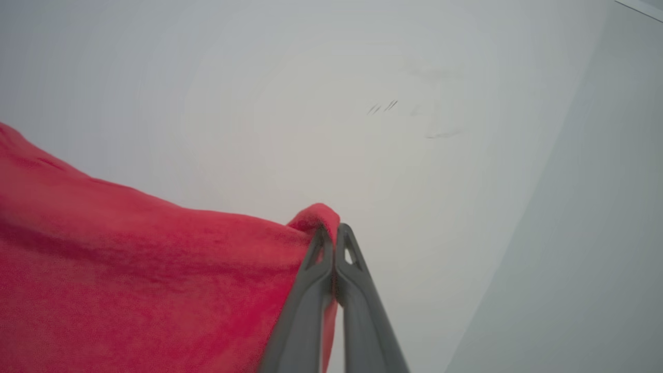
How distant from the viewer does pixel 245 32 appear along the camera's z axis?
37.9 centimetres

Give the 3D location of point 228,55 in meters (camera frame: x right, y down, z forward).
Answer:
(-0.153, -0.192, 0.377)

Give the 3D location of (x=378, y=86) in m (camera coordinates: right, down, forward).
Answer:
(0.072, -0.151, 0.395)

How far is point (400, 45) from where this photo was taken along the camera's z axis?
392 millimetres

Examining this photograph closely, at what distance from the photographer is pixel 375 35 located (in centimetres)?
39.0

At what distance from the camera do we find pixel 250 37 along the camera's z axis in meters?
0.38

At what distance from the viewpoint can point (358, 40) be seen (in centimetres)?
38.9

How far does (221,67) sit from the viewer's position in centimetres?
37.7

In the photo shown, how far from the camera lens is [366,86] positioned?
39.5cm

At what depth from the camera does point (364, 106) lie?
398mm

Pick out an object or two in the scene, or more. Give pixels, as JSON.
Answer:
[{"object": "garment", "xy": [130, 270]}]
